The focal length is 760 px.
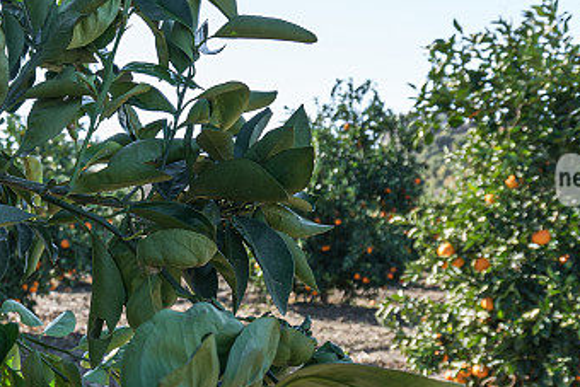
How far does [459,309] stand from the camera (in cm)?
524

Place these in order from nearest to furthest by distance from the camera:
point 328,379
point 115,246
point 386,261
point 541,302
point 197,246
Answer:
point 328,379 → point 197,246 → point 115,246 → point 541,302 → point 386,261

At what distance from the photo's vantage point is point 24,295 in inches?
344

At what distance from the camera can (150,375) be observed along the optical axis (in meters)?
0.46

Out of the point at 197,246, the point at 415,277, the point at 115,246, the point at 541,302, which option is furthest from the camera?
the point at 415,277

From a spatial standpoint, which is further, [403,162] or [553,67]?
[403,162]

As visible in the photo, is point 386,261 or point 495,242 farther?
point 386,261

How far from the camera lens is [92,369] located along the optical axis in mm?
1039

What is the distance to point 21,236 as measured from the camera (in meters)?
1.00

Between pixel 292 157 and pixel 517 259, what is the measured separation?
14.4 ft

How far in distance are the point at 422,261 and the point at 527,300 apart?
1128 millimetres

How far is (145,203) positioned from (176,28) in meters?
0.23

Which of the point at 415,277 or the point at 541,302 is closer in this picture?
the point at 541,302

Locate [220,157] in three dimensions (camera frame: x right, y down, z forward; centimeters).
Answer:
(-7, -4, 78)

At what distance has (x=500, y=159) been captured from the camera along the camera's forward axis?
16.3 feet

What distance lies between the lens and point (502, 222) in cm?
512

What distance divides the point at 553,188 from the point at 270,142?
443 centimetres

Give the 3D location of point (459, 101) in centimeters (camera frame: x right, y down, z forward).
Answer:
(114, -63, 521)

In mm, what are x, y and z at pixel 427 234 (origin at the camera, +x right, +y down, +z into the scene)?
(1028, 307, 5800)

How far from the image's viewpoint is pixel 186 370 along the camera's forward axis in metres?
0.42

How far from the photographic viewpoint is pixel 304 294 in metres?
11.0

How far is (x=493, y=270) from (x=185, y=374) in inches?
191

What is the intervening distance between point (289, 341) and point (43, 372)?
573 mm
